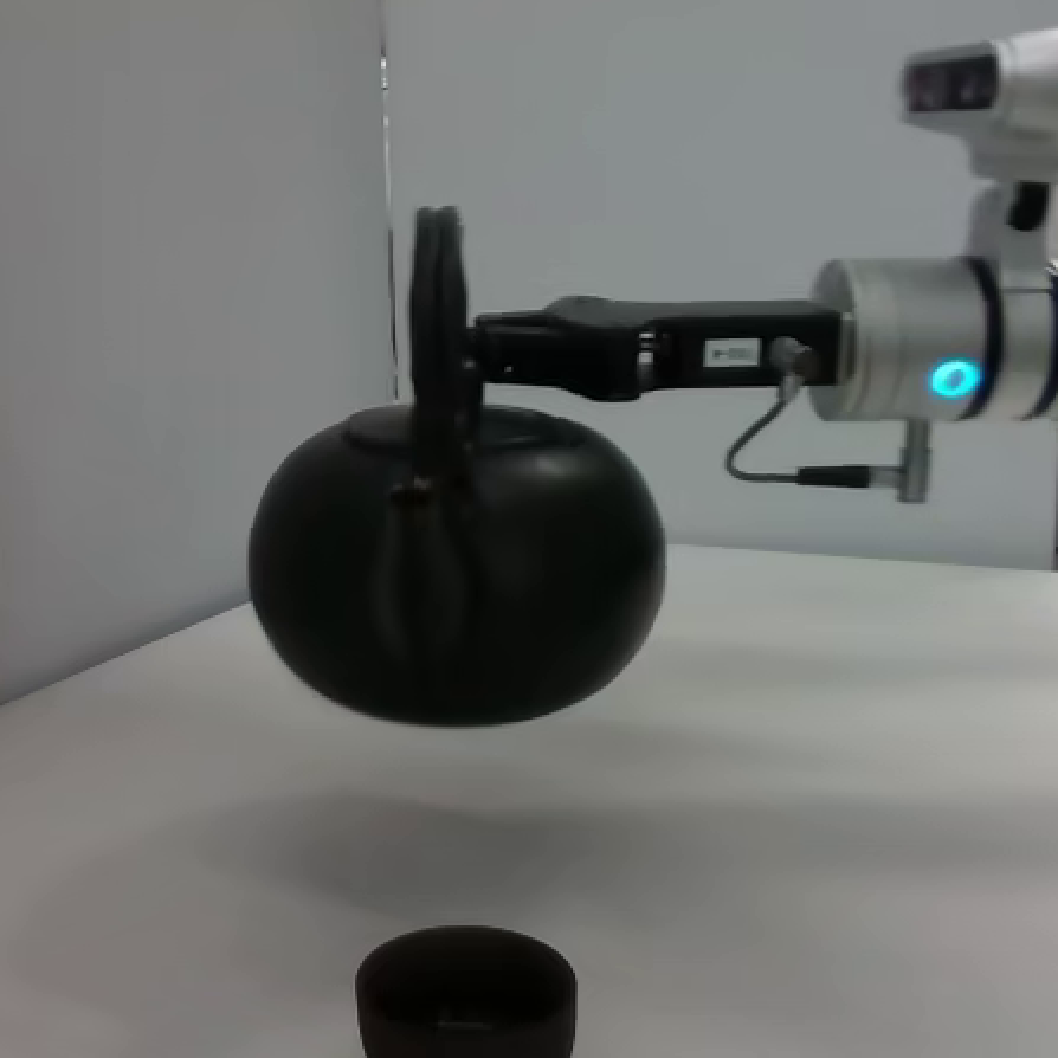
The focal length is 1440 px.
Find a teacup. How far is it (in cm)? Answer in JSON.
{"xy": [462, 1000], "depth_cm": 35.2}
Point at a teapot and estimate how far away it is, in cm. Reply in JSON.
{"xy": [457, 562], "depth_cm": 39.2}
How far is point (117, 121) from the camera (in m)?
0.706
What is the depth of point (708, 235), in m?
0.844
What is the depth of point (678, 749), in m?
0.554
